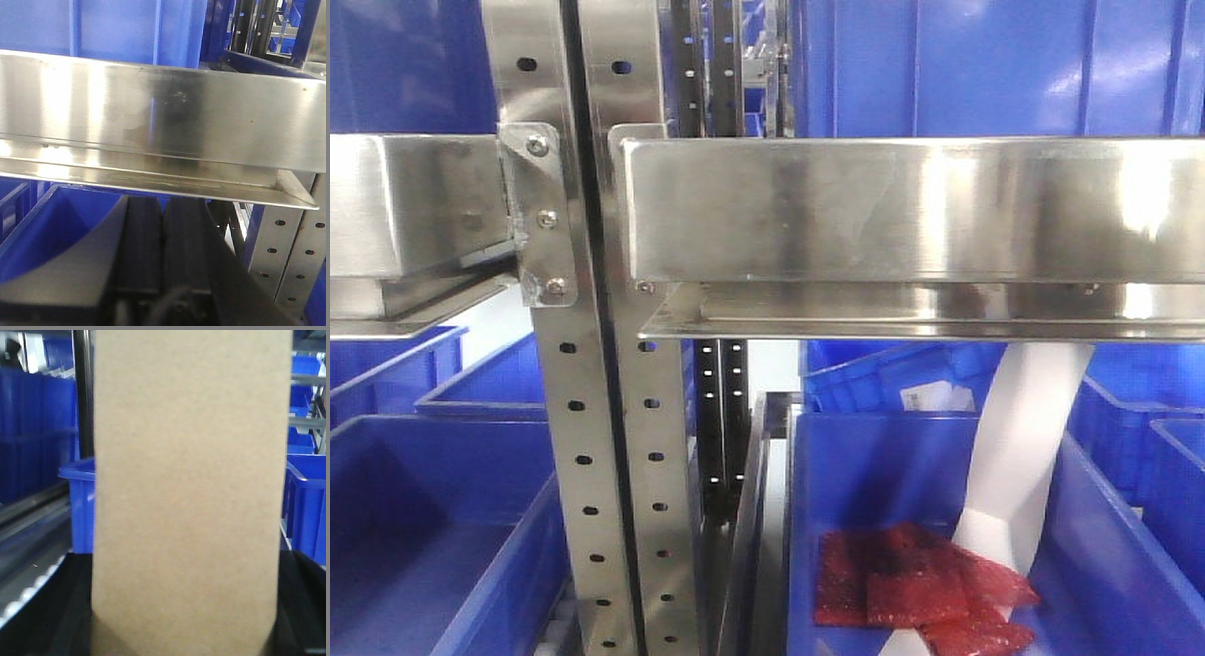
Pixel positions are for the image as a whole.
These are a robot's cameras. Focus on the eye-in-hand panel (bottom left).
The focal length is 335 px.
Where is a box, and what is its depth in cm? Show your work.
Position in the image: (186, 485)
Edges: (95, 491), (281, 493)
Size in the image = sqrt((281 - 95)^2 + (493 - 491)^2) = 186 px
Real size ≈ 4.7 cm
Depth = focal length * real size / size in the image = 335 * 4.7 / 186 = 8.5 cm
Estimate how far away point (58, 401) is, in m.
0.931
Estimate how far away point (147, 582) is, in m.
0.087
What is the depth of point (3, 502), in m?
0.815
